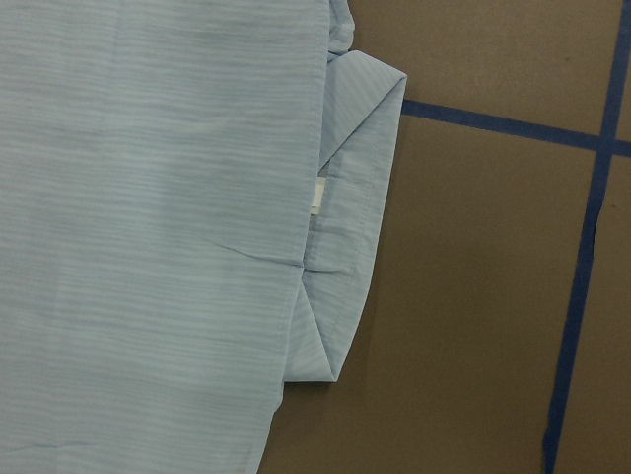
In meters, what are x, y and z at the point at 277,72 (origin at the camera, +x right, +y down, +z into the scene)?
(-0.026, -0.109, 0.304)

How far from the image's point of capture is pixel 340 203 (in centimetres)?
29.4

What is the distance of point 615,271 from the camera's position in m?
0.28

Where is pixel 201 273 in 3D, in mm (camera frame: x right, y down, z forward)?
(-74, 24, 294)

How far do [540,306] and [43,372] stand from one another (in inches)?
12.48

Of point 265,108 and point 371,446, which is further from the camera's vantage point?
point 265,108

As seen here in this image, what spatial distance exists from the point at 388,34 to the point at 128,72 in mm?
178

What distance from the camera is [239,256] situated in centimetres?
29.5

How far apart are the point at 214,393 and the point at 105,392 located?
0.07 m

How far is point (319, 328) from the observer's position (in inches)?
11.37

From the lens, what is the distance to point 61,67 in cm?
31.2

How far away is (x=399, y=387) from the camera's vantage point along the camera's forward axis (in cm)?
28.4

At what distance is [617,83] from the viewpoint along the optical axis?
29.4cm

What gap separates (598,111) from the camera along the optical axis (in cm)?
29.3

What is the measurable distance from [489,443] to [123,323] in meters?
0.24

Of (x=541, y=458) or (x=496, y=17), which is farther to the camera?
(x=496, y=17)

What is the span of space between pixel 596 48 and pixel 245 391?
0.32 metres

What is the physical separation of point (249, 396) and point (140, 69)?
0.23m

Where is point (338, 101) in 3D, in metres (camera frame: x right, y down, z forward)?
(0.014, -0.087, 0.297)

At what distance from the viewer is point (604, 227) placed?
0.29 meters
